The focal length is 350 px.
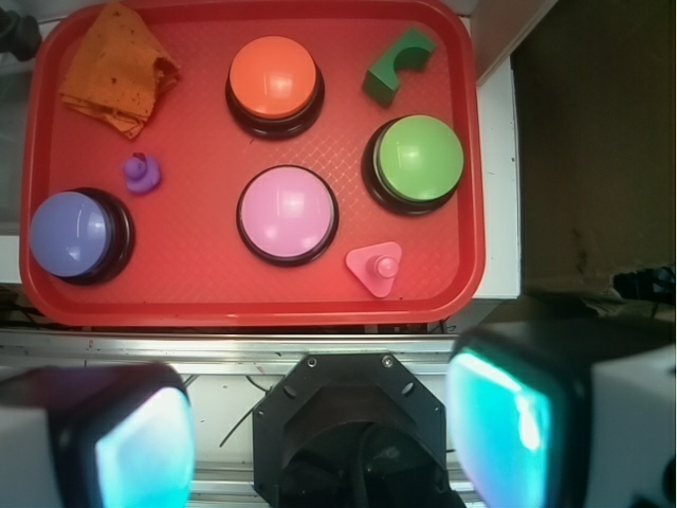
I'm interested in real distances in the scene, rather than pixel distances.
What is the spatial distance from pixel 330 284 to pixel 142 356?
0.173 meters

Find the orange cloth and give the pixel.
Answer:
[115,69]

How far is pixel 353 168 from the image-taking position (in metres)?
0.305

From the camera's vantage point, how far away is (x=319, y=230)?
270 millimetres

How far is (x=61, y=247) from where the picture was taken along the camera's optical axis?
0.850 ft

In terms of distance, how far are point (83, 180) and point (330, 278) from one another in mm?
234

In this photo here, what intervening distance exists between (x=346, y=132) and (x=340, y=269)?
0.396ft

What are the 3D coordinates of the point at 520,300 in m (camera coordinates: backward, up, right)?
(-0.322, -0.039, 0.188)

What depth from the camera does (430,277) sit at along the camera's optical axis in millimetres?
302

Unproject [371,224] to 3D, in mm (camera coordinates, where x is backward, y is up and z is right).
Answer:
(-302, 30, 43)

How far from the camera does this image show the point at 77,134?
0.978ft

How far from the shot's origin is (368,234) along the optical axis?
30.1 centimetres

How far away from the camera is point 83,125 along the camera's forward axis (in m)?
0.299

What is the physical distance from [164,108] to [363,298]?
0.243 m

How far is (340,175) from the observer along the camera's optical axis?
303mm
